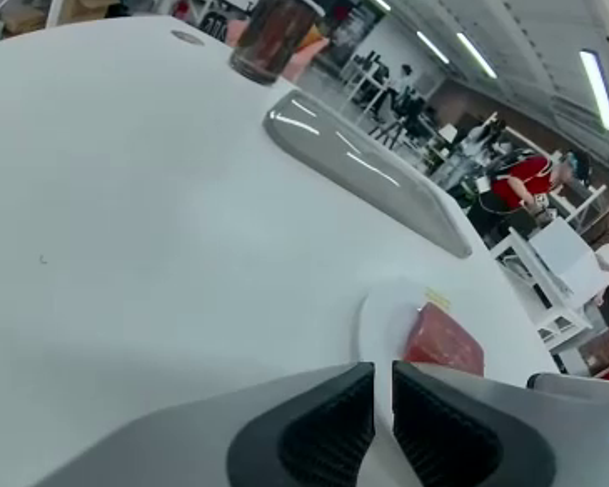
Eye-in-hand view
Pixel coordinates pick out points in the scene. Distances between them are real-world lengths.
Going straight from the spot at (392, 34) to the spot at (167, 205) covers 6400 mm.
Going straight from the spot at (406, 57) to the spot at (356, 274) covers 6223 mm.
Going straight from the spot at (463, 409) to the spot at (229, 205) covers 166 mm.
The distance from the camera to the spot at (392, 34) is 4286 mm.
